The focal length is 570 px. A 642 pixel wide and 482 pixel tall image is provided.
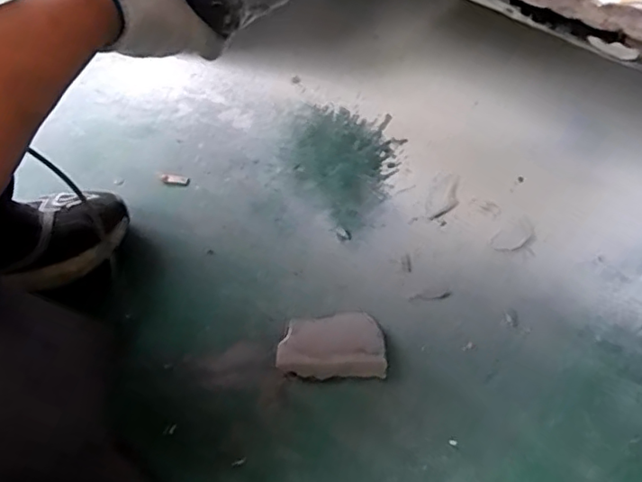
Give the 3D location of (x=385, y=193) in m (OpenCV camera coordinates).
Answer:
(0.075, -0.056, 0.670)

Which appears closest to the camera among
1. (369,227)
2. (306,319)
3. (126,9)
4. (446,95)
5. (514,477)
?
(126,9)

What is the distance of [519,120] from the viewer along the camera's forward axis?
728 mm

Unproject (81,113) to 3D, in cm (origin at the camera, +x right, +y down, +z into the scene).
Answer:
(-32.7, -17.4, 76.5)

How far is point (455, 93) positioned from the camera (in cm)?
76.2

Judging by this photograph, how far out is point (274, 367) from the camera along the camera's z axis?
0.548m

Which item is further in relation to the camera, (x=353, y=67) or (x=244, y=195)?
(x=353, y=67)

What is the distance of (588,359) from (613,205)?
196 millimetres

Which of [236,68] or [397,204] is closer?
[397,204]

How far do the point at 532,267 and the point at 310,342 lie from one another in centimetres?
24.7

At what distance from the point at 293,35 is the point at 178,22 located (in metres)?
0.422

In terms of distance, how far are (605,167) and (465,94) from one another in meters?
0.194

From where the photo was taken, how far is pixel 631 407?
519 mm

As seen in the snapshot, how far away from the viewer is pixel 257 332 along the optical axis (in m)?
0.570

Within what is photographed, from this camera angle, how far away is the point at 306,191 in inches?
26.73

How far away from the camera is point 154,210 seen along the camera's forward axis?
665 mm

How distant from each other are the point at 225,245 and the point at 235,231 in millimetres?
24

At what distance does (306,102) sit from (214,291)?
31.4 cm

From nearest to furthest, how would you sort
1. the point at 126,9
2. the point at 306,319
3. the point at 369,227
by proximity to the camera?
the point at 126,9 < the point at 306,319 < the point at 369,227

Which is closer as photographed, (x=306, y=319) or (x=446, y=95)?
(x=306, y=319)

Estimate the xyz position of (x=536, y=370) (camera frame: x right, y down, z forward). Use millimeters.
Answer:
(198, 119, 538)

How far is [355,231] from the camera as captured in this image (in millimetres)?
641

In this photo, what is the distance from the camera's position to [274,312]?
1.918 ft
